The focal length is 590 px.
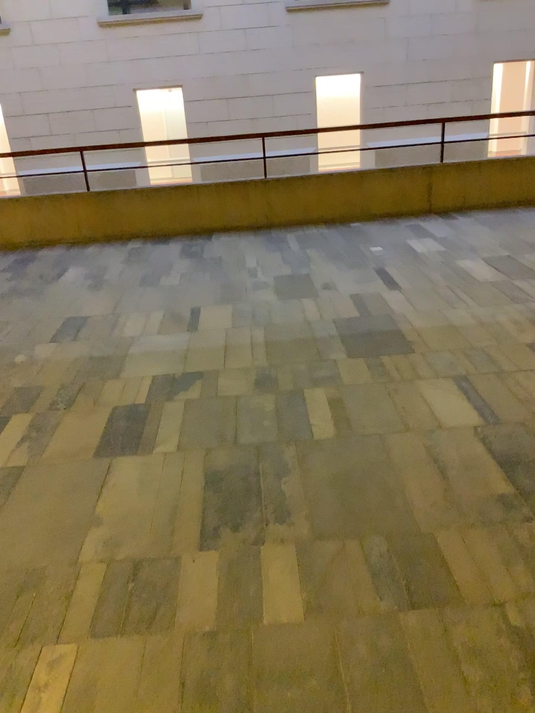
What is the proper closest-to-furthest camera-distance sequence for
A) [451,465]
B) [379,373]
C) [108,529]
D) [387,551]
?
[387,551]
[108,529]
[451,465]
[379,373]

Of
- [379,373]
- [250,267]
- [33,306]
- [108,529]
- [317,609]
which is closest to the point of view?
[317,609]

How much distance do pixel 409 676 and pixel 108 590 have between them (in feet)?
2.91

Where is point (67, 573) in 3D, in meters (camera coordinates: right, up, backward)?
(-0.62, -0.70, -1.85)

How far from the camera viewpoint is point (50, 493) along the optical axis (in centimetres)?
225

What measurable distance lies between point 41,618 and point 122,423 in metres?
1.10

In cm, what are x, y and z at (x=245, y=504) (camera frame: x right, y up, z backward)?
(-8, -55, -210)

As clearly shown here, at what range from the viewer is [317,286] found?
4324 mm

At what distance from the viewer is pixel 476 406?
259 centimetres

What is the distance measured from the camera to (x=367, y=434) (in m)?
2.47

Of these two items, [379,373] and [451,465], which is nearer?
[451,465]

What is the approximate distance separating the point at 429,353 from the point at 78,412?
182cm

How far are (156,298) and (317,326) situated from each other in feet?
4.45

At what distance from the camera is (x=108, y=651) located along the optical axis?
1.57 m

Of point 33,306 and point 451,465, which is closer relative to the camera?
point 451,465

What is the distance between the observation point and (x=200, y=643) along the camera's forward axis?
62.2 inches

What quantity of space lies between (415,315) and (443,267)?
3.46 feet

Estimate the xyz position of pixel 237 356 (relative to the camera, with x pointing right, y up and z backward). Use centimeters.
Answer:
(-16, -4, -329)

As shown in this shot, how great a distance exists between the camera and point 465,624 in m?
1.58

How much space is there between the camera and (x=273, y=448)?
2.43 m

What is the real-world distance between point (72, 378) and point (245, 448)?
123 centimetres

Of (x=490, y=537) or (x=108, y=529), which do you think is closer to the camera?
(x=490, y=537)

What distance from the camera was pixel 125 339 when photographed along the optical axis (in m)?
3.65
